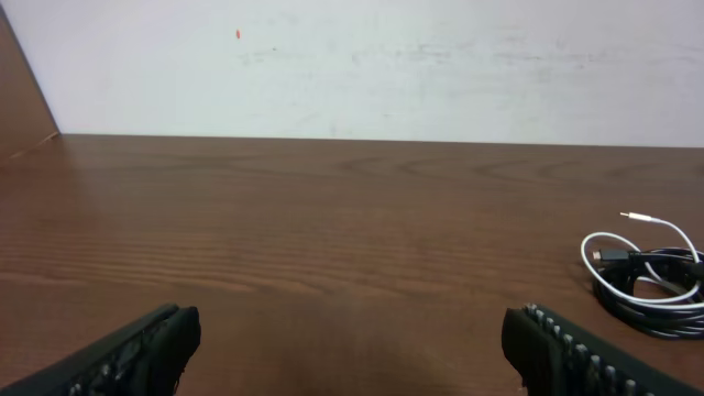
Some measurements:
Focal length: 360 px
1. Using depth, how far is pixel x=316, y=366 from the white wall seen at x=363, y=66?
Close to 0.448m.
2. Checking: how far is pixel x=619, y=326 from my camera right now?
Close to 0.291m.
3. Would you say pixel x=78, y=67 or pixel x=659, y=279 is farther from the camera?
It's pixel x=78, y=67.
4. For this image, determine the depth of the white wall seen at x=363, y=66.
Roughly 0.559m.
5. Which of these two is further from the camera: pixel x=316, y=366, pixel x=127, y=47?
The more distant is pixel x=127, y=47.
